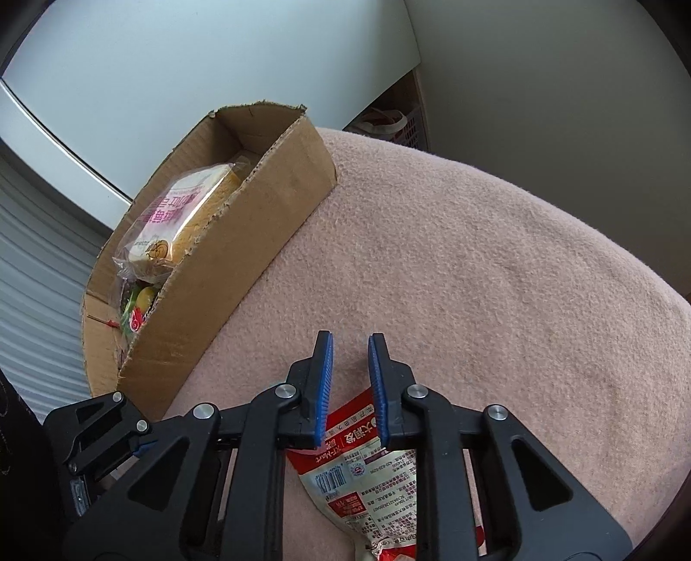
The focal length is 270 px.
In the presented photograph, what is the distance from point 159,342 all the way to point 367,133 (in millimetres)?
618

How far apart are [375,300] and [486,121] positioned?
2.045 ft

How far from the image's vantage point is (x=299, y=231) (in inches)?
7.22

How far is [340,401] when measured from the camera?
5.00 inches

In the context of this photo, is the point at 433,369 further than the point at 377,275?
No

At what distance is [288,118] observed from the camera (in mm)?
157

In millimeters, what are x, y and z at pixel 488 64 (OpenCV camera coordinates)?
(293, -433, 364)

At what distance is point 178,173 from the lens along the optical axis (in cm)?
22.6

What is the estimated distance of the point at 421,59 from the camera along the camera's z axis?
0.46 m

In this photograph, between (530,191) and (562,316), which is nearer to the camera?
(562,316)

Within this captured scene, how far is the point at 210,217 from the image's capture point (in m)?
0.18

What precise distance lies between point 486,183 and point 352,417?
0.16 meters

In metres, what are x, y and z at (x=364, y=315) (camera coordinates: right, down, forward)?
(0.009, 0.023, 0.141)

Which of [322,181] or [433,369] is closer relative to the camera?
[433,369]

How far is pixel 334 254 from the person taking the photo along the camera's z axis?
163 millimetres

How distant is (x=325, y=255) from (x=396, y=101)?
1.948 feet

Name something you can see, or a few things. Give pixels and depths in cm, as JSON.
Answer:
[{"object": "pouch", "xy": [367, 468], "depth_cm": 10.3}, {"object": "box", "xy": [258, 225], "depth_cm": 15.0}, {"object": "pink-covered table", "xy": [475, 258], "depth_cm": 13.0}]

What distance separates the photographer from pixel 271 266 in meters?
0.18
